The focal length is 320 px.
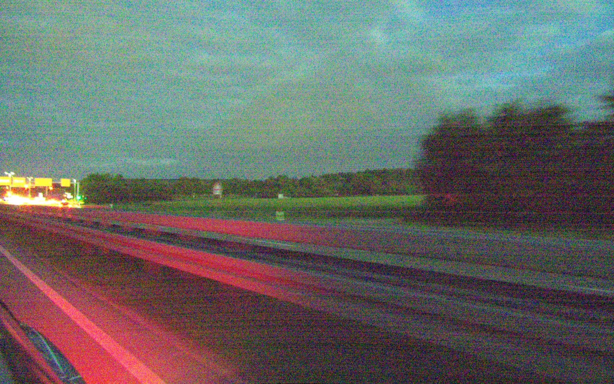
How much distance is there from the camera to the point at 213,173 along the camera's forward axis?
1019 inches

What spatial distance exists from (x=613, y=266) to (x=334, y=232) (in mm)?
11525

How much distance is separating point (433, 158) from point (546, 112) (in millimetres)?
5737

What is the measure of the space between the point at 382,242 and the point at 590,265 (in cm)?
685

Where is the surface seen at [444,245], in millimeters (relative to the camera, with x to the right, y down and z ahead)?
(5729, 2148, 12852)

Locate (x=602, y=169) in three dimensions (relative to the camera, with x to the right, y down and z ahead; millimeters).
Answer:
(13972, -958, 14874)

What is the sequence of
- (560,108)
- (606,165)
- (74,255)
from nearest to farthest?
(74,255), (606,165), (560,108)

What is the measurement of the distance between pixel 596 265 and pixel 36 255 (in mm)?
15259

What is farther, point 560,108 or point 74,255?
point 560,108

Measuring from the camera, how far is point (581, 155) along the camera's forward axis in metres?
15.8

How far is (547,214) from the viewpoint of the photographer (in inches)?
640

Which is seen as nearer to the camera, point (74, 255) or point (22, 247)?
point (74, 255)

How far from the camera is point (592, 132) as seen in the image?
15595mm

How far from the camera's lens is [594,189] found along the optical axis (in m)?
14.8

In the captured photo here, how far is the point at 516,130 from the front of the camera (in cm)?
1702

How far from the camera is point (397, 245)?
12872 millimetres

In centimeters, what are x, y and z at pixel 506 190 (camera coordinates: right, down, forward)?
(1059, -1, 1653)

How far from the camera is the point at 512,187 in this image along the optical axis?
16.7 metres

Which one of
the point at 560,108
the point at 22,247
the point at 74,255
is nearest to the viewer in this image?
the point at 74,255

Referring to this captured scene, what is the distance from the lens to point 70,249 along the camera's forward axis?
29.0 feet

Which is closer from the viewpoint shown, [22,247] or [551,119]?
[22,247]

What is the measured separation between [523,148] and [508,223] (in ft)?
12.6

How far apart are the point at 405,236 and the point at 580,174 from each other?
8.87 m
